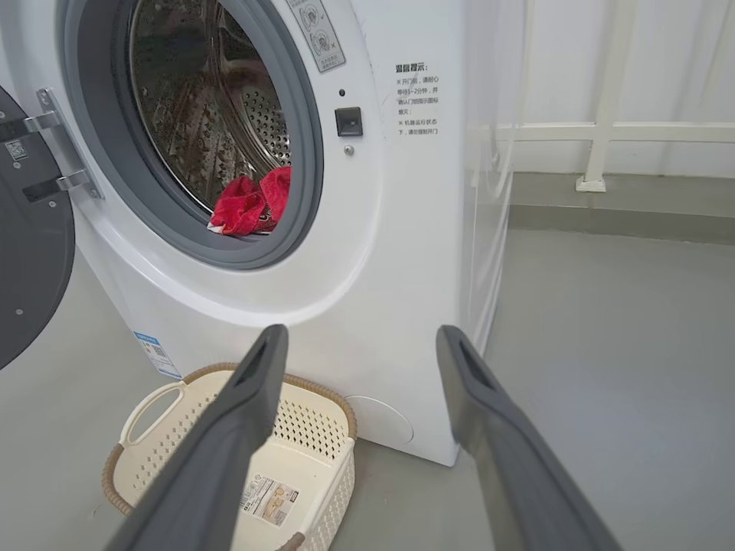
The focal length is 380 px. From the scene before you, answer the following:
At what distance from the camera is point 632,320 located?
78.4 cm

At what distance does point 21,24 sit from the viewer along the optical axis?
1.345 feet

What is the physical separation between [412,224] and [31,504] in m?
0.781

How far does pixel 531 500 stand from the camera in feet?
0.194

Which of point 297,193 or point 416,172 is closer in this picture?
point 416,172

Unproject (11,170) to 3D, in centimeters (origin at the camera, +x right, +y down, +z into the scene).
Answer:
(-43.9, -13.1, 43.9)

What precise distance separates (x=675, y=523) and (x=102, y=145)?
87.7 cm

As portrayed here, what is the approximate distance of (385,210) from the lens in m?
0.339

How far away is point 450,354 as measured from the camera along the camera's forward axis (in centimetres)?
9.4

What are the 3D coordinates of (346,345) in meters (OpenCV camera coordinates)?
(-0.028, 0.087, 0.459)

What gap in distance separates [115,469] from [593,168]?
4.320 ft

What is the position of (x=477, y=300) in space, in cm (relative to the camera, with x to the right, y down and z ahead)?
(13.7, 3.2, 48.1)

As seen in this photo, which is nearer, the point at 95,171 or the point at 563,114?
the point at 95,171

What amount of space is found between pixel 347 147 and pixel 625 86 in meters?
1.111

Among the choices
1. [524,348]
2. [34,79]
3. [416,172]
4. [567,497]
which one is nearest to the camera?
[567,497]

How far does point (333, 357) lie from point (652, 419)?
520 mm

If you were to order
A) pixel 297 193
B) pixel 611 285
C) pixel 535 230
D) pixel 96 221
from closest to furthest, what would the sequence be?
pixel 297 193, pixel 96 221, pixel 611 285, pixel 535 230

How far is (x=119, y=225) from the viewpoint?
0.546m

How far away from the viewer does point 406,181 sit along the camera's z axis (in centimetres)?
31.8

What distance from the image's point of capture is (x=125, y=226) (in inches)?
21.38

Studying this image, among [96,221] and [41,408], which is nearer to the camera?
[96,221]

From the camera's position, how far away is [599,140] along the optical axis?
1.094 metres

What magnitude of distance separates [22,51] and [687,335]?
1138 mm
